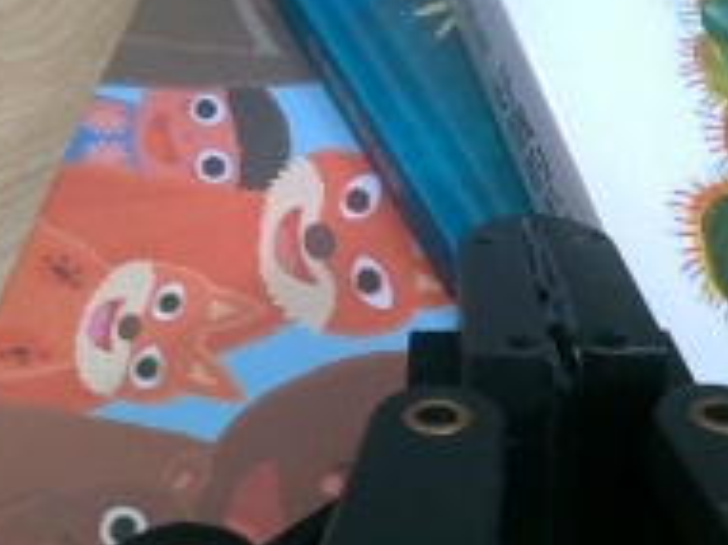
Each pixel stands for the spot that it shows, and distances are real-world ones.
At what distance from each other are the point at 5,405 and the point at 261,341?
3.3cm

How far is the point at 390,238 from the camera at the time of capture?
0.415 feet

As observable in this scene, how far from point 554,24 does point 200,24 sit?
0.056 meters

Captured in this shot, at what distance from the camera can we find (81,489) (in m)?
0.107

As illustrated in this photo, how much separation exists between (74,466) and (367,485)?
5.7 centimetres

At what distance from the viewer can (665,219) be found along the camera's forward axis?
109mm

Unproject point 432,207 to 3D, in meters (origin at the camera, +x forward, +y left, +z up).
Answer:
(0.121, -0.010, 0.010)

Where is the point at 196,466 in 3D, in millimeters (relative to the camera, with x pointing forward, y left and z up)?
(110, 21, -25)

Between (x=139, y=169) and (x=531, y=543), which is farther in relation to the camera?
(x=139, y=169)

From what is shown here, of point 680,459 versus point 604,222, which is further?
point 604,222

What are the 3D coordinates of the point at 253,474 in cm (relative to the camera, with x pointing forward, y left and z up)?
(11.1, 1.4, -2.7)

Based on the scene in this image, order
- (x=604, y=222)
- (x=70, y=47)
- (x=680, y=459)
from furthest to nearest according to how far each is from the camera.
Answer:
(x=70, y=47) → (x=604, y=222) → (x=680, y=459)

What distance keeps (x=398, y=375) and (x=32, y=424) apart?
48 mm

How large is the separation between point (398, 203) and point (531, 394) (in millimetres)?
56

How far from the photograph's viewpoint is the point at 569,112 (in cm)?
11.3

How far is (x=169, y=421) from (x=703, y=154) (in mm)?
82

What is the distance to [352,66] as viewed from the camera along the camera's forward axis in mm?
127

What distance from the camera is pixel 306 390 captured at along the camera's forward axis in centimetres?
11.6

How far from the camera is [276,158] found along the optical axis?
0.421 feet

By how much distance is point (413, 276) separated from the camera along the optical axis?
125mm

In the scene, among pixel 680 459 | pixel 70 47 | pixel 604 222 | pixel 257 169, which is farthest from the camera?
pixel 70 47

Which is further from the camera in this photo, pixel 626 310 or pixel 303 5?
pixel 303 5

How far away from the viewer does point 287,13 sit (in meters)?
0.135
